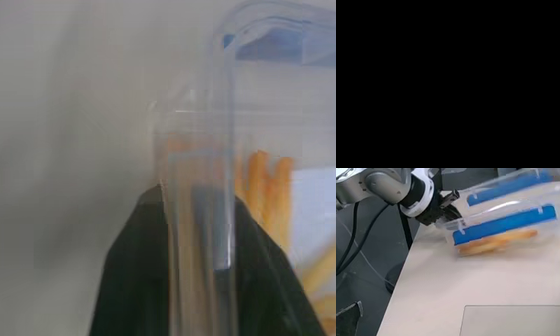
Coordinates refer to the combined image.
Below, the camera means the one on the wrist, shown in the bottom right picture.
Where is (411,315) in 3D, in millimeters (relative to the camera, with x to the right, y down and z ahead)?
(-48, 82, 385)

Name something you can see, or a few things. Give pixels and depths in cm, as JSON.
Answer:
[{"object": "bench", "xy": [411, 330], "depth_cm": 36.1}]

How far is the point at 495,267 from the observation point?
456mm

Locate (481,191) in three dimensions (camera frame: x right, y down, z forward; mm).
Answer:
(59, -104, 539)

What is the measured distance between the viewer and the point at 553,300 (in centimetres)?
37.4

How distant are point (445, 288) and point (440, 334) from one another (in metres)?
0.091

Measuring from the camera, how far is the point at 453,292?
41.8 cm

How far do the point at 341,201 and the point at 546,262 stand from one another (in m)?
0.307

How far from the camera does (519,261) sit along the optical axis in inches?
18.09

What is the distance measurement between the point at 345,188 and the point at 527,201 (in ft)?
0.809

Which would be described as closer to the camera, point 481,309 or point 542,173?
point 481,309

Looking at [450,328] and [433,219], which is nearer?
[450,328]

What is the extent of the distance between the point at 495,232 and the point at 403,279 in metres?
0.151

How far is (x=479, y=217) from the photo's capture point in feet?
1.440

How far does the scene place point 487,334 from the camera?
33.7 centimetres

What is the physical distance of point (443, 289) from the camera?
0.425 metres

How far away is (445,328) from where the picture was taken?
358 millimetres
